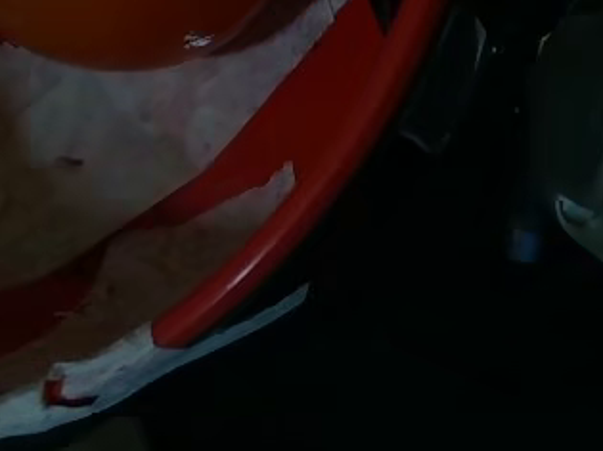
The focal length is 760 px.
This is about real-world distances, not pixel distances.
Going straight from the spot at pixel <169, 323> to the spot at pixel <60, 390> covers 1.7 cm.
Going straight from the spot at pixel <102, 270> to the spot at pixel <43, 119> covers 3.5 cm.
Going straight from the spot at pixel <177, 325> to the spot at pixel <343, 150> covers 2.5 cm.
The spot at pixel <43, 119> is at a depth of 14.6 cm.
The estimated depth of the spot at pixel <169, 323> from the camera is 7.5 cm.
